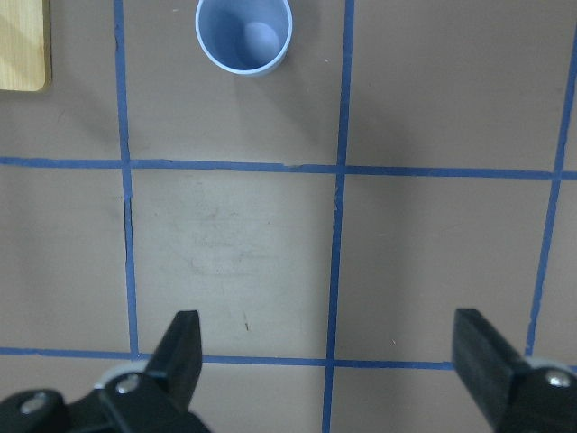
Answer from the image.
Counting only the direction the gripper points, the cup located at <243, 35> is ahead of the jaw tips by 12.5 in.
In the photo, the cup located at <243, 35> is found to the left of the gripper.
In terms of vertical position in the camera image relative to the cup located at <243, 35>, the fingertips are further down.
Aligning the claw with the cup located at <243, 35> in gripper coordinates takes 2.9 in left and 6.4 in up.
